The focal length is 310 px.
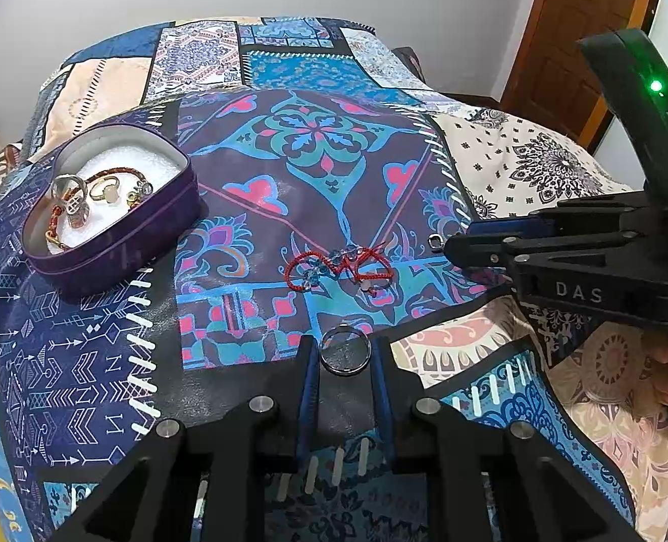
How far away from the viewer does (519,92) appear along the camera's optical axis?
59.80 inches

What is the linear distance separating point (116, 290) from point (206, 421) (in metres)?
0.080

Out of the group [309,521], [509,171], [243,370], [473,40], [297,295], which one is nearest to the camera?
[309,521]

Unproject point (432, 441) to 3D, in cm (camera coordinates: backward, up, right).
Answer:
(-6.5, -4.2, 2.4)

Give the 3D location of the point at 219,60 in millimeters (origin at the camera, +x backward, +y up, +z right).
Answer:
(-435, 377, -209)

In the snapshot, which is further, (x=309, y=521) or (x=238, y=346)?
(x=238, y=346)

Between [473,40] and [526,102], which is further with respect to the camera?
[526,102]

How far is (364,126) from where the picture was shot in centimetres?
20.7

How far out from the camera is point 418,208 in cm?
18.8

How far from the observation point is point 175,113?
18.7 centimetres

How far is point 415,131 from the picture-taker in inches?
8.46

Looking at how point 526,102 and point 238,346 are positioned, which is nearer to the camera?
point 238,346

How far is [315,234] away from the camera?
0.162 metres

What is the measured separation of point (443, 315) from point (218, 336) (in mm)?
103

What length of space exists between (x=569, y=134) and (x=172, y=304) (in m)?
2.000

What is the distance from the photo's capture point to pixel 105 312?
4.58 inches

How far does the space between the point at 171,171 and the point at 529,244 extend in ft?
0.585

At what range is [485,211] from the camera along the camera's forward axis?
0.683 ft

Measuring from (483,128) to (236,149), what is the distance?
236mm

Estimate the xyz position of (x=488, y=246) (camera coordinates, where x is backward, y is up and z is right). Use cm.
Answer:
(-14.8, 1.3, 8.1)

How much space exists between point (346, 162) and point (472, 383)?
0.144 meters

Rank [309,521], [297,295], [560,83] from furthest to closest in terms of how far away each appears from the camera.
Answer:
[560,83]
[297,295]
[309,521]

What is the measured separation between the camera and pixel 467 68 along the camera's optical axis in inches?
60.33
